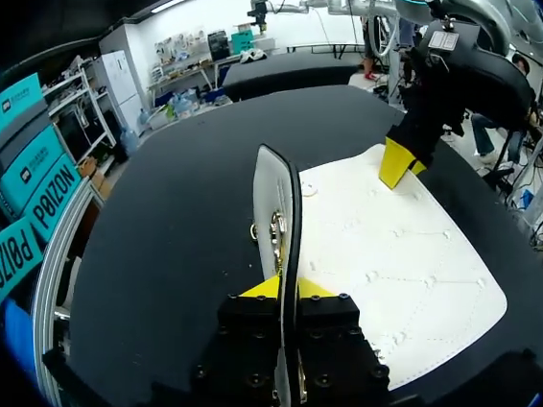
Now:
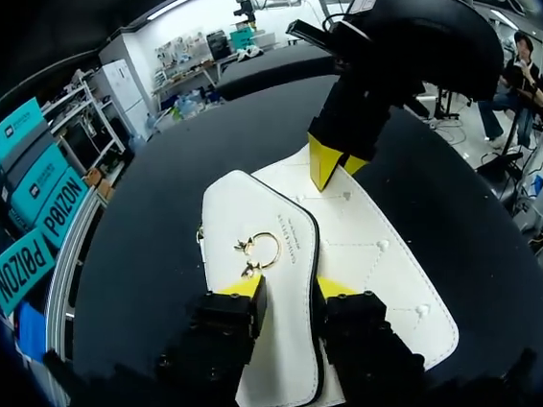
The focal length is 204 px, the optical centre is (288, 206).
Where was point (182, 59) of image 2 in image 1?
[181, 56]
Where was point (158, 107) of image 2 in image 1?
[152, 103]
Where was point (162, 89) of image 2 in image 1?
[158, 85]
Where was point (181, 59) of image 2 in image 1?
[180, 56]
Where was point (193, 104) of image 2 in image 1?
[188, 103]
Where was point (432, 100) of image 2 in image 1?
hidden
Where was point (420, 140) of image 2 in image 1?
[439, 154]
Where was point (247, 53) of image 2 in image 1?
[251, 55]
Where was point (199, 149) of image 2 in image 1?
[218, 143]
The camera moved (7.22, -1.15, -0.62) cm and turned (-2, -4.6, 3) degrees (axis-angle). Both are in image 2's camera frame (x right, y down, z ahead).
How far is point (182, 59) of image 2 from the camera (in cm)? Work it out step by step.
Same point in image 1: (181, 56)
Lens distortion: too large to triangulate
Depth by eye ~ 301.5 cm
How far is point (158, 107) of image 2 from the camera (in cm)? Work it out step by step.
Same point in image 1: (152, 103)
Lens distortion: too large to triangulate
Depth by eye ~ 333.0 cm
